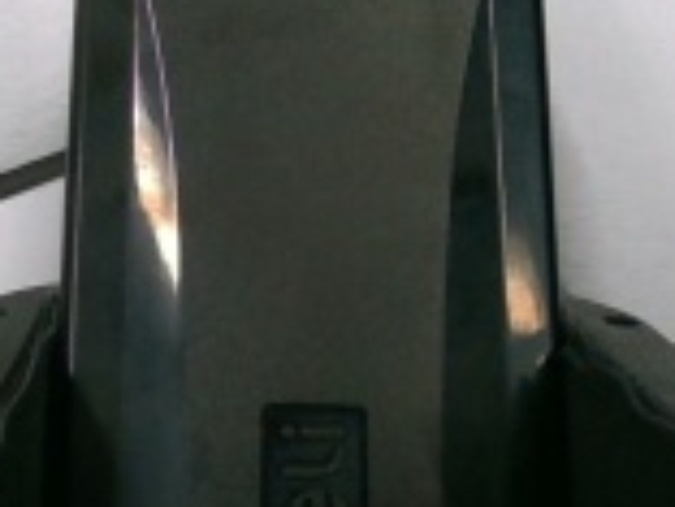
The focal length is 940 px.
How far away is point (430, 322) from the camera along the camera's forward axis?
84 millimetres

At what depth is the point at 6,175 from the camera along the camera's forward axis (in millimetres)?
117

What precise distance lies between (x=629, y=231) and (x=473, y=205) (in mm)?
56

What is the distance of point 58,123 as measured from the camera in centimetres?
12.2

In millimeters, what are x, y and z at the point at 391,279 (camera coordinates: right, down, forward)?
(4, 2, 84)

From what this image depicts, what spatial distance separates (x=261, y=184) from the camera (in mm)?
84

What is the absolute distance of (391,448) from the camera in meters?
0.081

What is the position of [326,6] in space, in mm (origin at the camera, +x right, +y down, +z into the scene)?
(-1, -23, 89)

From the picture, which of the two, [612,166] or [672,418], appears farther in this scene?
[612,166]

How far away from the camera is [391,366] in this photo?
0.271 feet

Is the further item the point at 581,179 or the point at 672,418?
the point at 581,179

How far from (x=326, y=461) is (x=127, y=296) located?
0.87 inches

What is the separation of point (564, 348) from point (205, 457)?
0.033m

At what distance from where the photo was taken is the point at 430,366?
0.083 metres

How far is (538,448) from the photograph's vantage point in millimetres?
84

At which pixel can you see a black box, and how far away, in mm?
(313, 353), 82 mm
